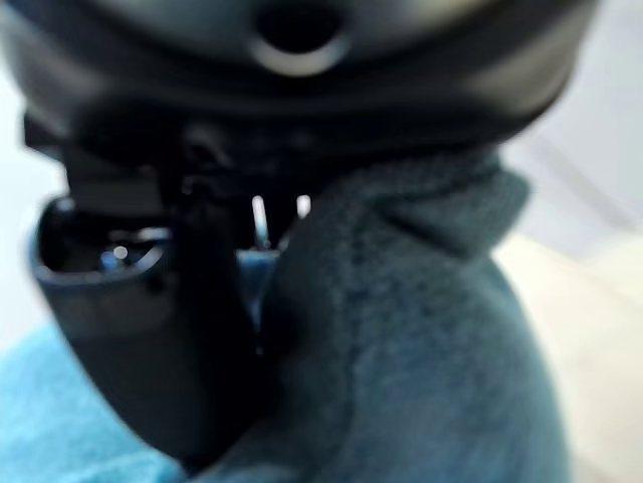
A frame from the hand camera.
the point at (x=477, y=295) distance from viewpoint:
70 millimeters.
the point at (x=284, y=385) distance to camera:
76 millimeters.
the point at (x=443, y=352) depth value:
68 millimeters.
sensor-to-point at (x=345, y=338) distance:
68 millimeters.
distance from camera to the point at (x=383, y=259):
67 millimeters.
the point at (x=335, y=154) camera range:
61 millimeters.
